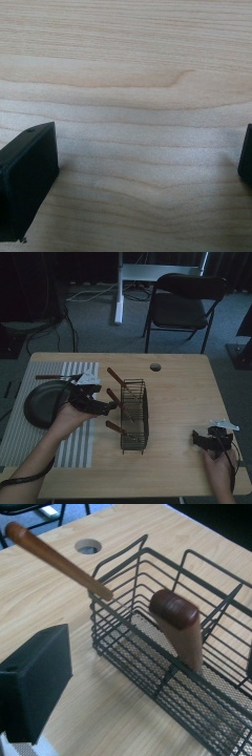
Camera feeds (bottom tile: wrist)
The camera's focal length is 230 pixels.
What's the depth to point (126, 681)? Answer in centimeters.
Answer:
roughly 27.9 cm
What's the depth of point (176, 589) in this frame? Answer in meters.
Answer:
roughly 0.385 m
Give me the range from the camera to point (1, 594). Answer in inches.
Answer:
roughly 13.7 in
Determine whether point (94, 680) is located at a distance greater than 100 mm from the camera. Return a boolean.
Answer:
true
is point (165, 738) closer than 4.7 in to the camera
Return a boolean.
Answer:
false
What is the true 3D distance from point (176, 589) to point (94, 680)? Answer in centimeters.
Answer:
roughly 21.0 cm
